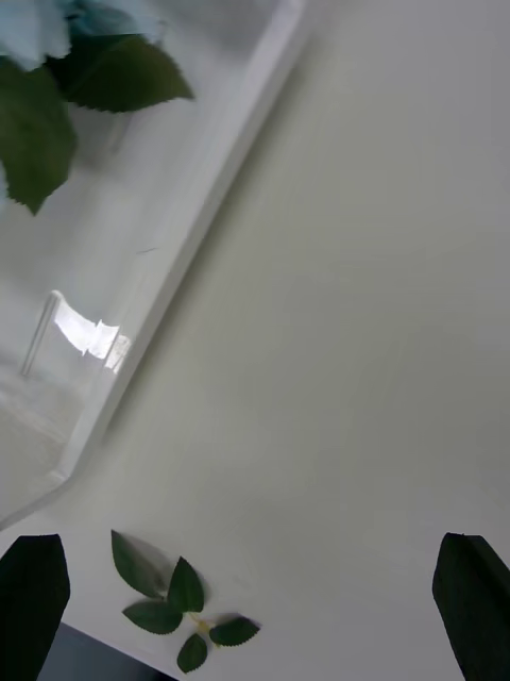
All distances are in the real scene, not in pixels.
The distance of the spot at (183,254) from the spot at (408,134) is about fifteen centimetres.
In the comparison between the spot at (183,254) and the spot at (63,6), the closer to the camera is the spot at (63,6).
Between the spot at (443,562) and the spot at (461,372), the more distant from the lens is the spot at (461,372).
